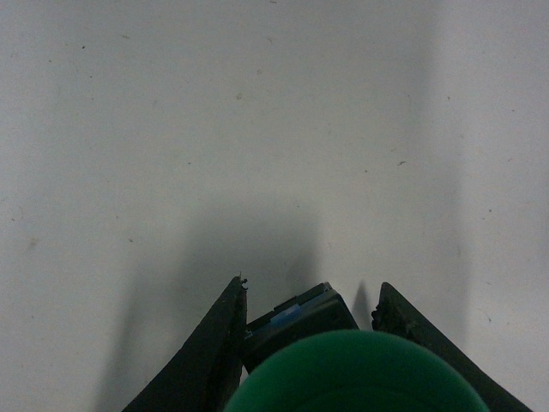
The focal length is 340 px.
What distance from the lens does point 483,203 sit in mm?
121

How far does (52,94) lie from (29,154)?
0.077ft

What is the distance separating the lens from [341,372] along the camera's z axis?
2.41 inches

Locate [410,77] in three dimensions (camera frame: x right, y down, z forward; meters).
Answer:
(0.049, -0.051, 0.129)

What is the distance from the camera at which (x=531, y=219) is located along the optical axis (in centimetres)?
12.1

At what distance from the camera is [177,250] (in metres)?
0.12

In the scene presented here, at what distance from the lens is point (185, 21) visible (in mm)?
129

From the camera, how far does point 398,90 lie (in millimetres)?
128

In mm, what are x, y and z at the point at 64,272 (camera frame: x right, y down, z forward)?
(-73, 20, 113)

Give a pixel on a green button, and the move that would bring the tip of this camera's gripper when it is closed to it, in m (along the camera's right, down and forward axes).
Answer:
(352, 373), offset (0.004, 0.006, -0.040)

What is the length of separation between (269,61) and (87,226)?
88 mm

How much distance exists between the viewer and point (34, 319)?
110mm

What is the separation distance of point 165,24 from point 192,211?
0.07 metres

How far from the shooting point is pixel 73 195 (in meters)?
0.12
